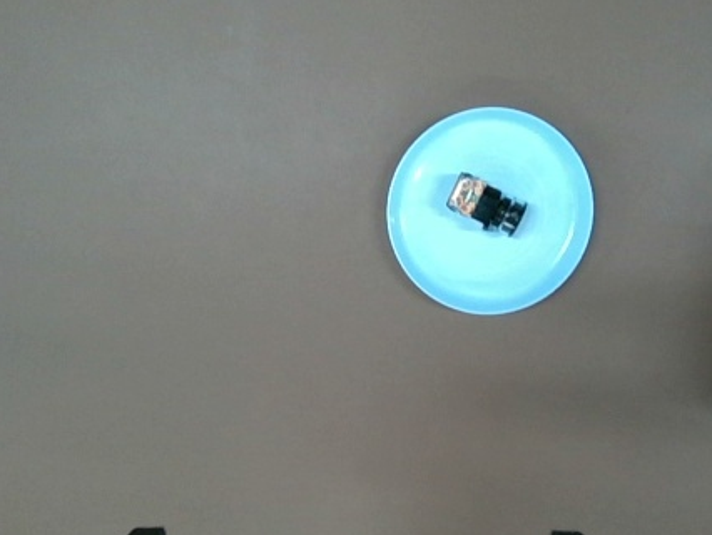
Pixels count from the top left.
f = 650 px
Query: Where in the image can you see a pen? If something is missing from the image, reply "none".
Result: none
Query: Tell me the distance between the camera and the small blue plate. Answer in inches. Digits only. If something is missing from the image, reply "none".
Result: 23.6
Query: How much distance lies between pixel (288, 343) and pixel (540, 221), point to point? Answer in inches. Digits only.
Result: 10.6
